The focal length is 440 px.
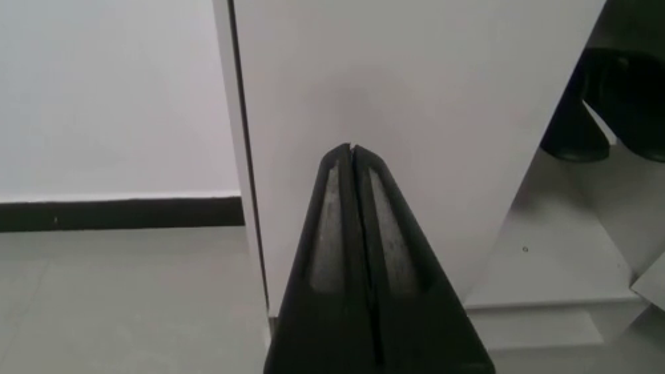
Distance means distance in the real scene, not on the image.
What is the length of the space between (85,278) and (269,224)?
54.3cm

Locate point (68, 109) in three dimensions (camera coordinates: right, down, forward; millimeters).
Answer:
(-430, -126, 681)

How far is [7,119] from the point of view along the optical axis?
683mm

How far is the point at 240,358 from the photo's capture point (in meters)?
0.71

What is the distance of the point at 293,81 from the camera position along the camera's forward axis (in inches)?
13.19

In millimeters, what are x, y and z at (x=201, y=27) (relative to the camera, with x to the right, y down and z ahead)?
(-189, -230, 608)

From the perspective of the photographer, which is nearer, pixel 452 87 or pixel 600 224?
pixel 452 87

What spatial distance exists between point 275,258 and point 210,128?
1.096ft

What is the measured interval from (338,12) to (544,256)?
55.3 centimetres

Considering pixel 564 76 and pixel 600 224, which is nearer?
pixel 564 76

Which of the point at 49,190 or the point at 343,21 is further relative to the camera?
the point at 49,190

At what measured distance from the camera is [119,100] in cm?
67.7

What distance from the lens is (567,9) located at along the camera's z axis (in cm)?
32.0

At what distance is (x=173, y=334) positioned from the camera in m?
0.73

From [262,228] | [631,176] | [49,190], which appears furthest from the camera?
[49,190]

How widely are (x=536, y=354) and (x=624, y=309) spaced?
156 millimetres

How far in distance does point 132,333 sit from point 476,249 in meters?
0.58

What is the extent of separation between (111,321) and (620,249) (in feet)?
2.78

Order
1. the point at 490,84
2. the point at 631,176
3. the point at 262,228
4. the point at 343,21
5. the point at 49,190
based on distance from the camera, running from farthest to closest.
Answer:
the point at 49,190
the point at 631,176
the point at 262,228
the point at 490,84
the point at 343,21

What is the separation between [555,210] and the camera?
748 mm

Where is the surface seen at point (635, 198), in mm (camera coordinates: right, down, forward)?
(450, 17, 657)

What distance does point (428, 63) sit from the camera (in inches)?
13.29

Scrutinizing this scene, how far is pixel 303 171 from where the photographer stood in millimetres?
400
